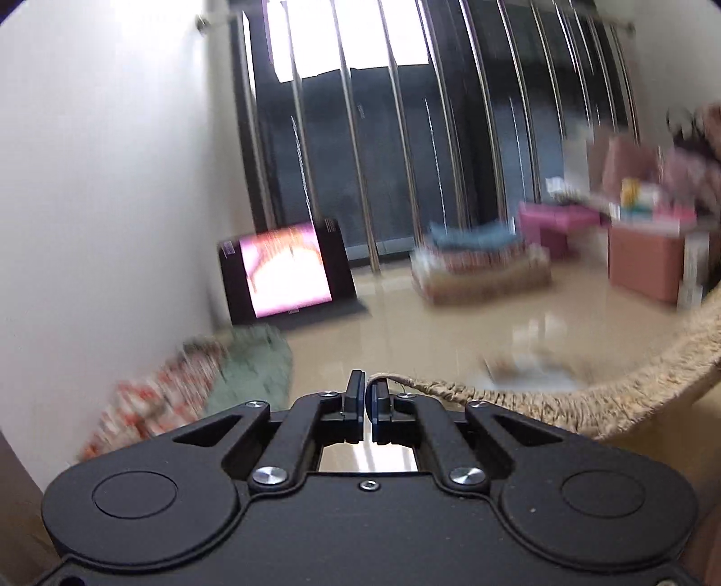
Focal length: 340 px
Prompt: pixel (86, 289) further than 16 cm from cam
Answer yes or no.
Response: Yes.

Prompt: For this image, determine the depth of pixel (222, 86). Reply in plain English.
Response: That's 78.6 cm.

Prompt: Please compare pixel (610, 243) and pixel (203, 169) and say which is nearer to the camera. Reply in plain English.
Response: Pixel (610, 243) is nearer the lens.

